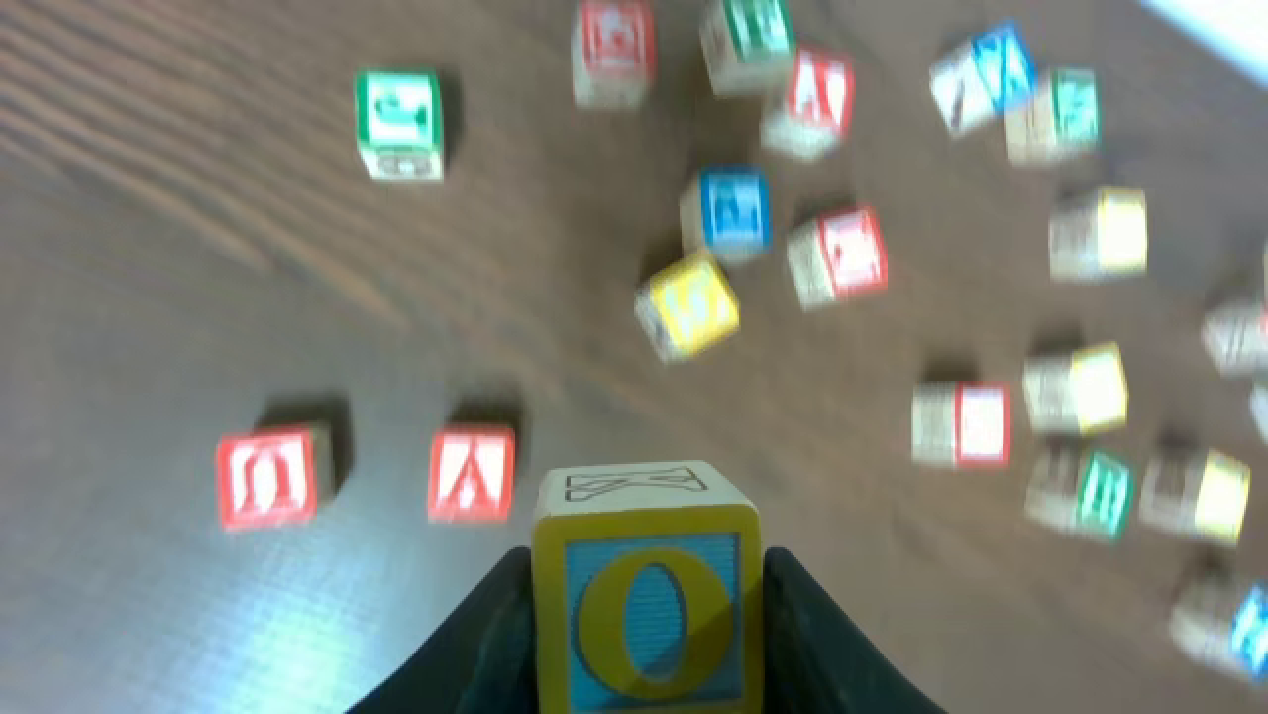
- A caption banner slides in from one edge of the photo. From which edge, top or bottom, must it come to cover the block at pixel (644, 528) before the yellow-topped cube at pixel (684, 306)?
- Bottom
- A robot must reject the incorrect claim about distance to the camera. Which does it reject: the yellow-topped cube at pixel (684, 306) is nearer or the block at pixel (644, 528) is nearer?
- The yellow-topped cube is nearer
